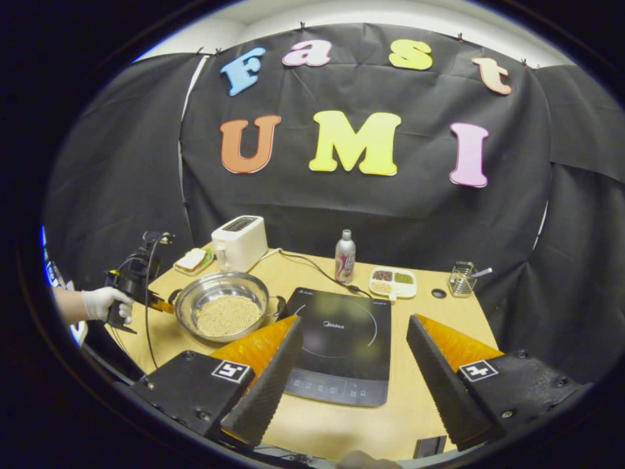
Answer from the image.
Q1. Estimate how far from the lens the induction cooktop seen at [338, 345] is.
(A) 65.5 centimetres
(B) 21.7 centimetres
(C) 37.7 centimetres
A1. C

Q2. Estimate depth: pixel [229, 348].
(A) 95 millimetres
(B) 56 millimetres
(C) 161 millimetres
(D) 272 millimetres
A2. A

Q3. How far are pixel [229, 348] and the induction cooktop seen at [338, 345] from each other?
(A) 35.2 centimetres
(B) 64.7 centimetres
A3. A

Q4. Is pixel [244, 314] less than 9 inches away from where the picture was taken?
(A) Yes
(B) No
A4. B

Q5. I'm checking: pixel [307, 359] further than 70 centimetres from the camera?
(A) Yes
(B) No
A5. B

